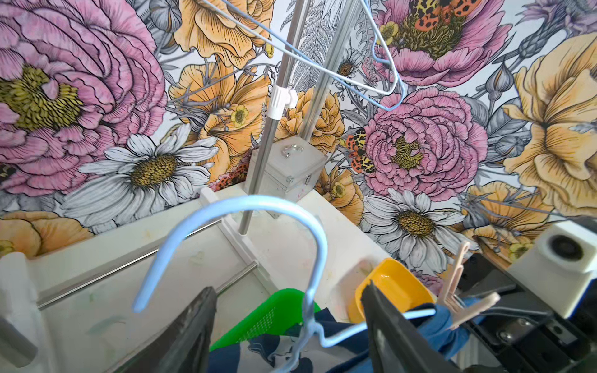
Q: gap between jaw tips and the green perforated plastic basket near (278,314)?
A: approximately 39.7 cm
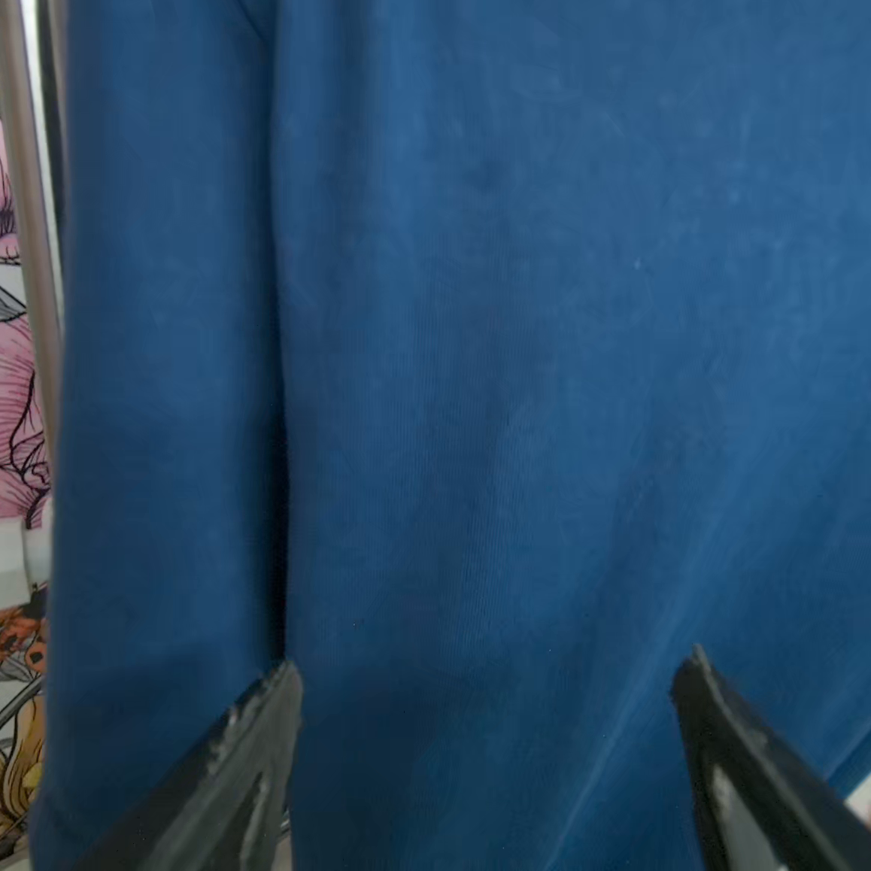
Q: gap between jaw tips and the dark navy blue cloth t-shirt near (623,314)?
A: approximately 7.5 cm
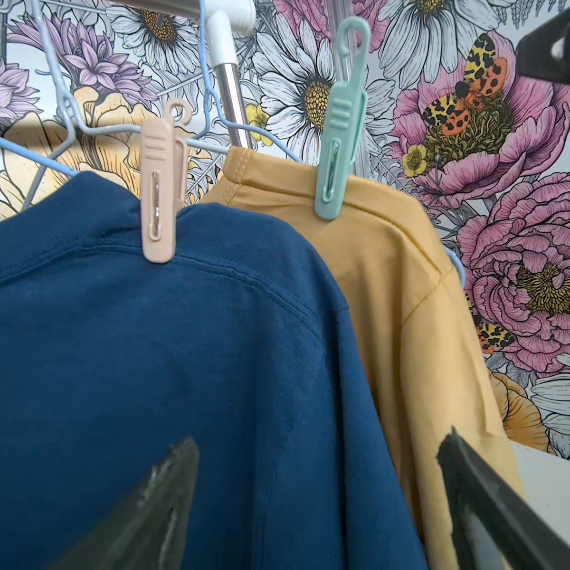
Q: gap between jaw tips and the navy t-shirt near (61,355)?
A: approximately 14.3 cm
